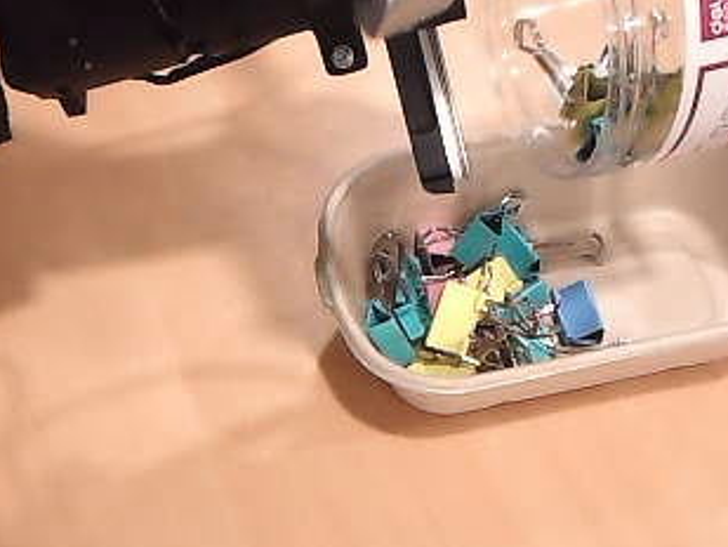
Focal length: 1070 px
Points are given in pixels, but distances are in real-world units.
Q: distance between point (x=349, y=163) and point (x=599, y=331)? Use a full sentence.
Taking depth into account, point (x=349, y=163) and point (x=599, y=331) are 143 millimeters apart.
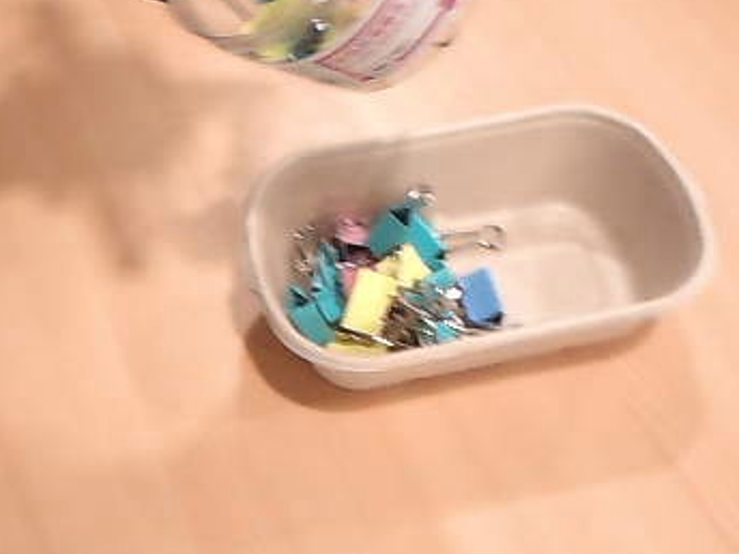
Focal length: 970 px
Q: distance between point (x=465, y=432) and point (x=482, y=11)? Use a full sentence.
Taking depth into account, point (x=465, y=432) and point (x=482, y=11) are 265 millimeters apart.
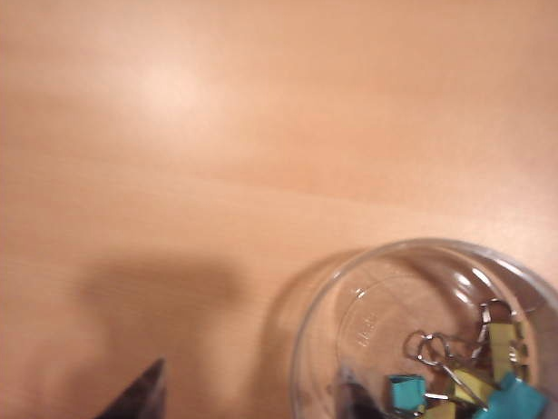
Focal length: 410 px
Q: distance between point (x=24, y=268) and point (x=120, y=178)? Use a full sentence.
Taking depth into account, point (x=24, y=268) and point (x=120, y=178) are 73 millimeters apart.
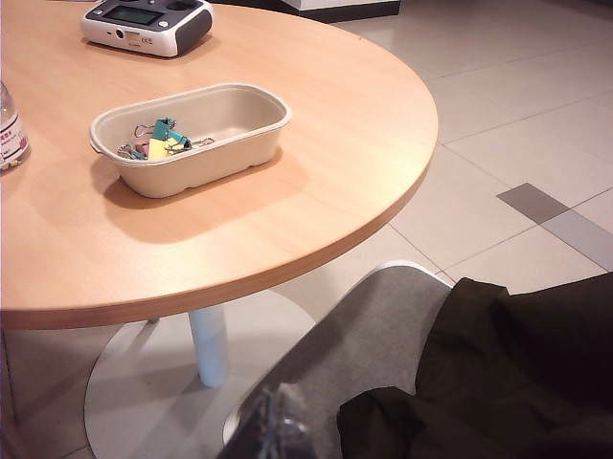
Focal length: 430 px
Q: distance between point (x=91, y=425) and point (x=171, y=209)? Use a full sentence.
Taking depth into account, point (x=91, y=425) and point (x=171, y=209) are 745 millimeters apart.
